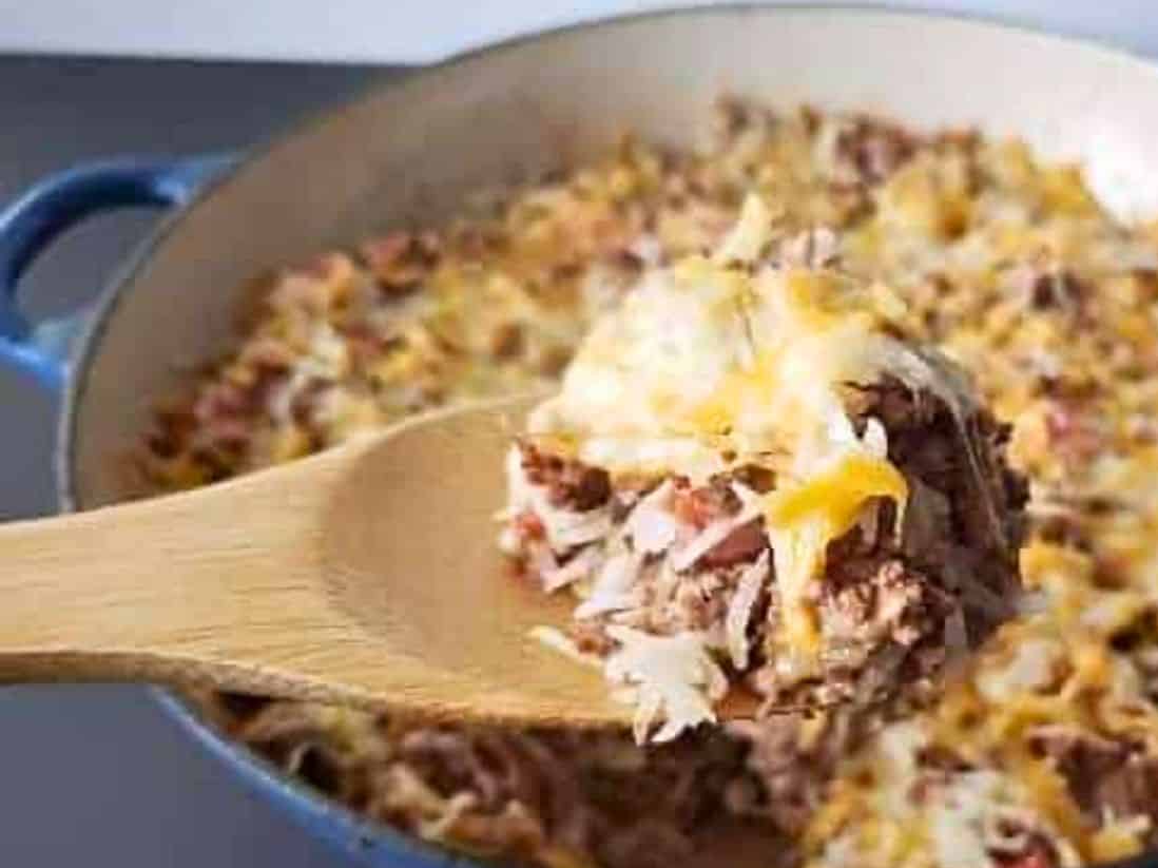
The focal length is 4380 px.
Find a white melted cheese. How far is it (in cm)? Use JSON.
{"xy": [751, 398], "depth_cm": 65.5}
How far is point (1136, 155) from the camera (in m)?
0.85
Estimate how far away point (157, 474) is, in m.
0.78
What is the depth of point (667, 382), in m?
0.67
